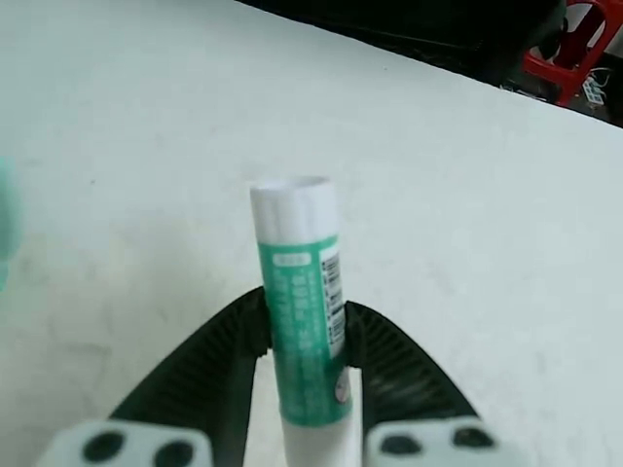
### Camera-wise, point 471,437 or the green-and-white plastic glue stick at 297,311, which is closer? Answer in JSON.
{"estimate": "point 471,437"}

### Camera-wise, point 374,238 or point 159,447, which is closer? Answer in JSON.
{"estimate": "point 159,447"}

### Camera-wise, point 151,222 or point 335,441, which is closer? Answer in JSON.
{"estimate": "point 335,441"}

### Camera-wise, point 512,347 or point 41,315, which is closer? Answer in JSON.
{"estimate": "point 41,315"}

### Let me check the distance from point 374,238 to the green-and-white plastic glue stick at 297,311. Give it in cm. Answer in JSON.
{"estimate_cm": 13.3}

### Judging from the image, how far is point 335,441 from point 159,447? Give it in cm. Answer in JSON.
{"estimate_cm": 7.1}

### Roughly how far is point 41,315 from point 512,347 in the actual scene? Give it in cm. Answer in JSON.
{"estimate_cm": 22.1}

